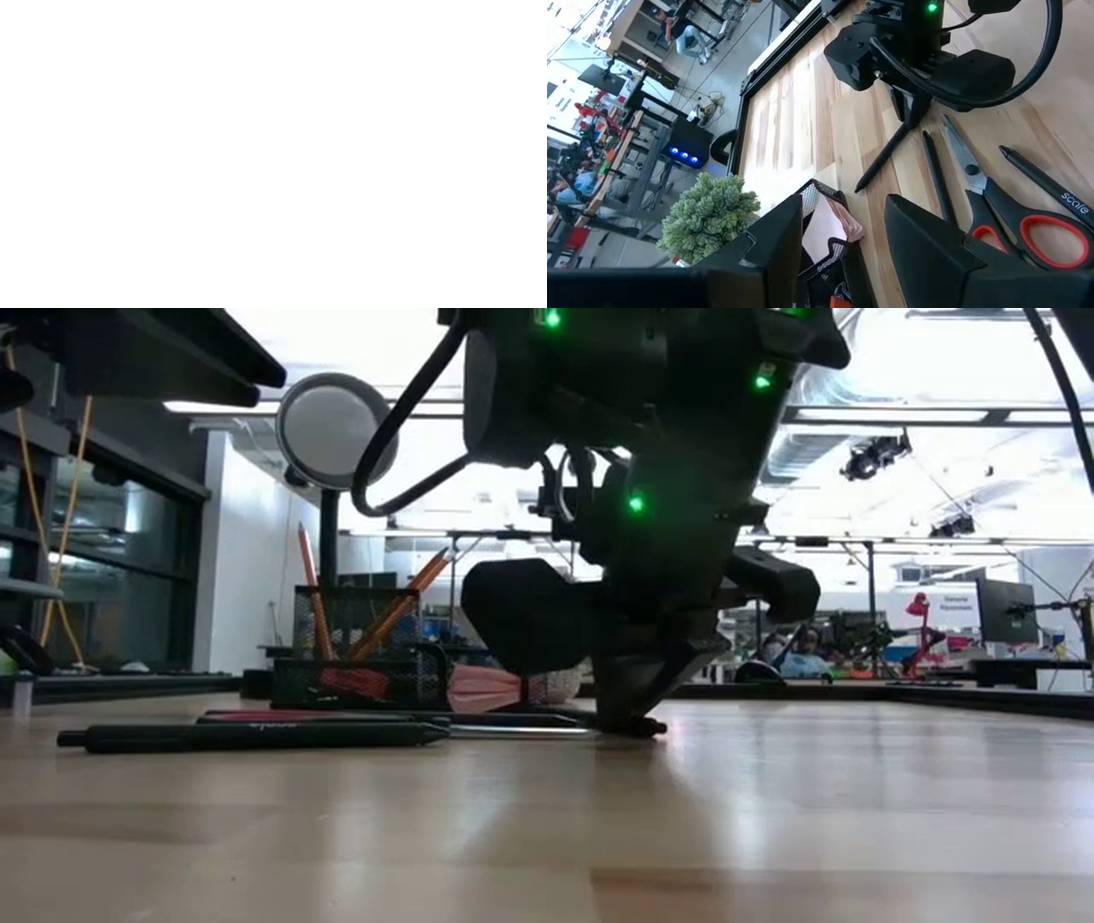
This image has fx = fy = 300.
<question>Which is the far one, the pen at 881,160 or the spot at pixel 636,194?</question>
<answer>spot at pixel 636,194</answer>
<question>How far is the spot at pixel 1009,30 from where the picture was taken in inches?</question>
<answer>12.5</answer>
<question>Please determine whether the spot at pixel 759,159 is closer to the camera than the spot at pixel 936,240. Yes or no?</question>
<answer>no</answer>
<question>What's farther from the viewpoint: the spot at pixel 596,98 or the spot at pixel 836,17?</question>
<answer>spot at pixel 596,98</answer>
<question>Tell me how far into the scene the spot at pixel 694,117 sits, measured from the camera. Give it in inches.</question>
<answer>180.2</answer>
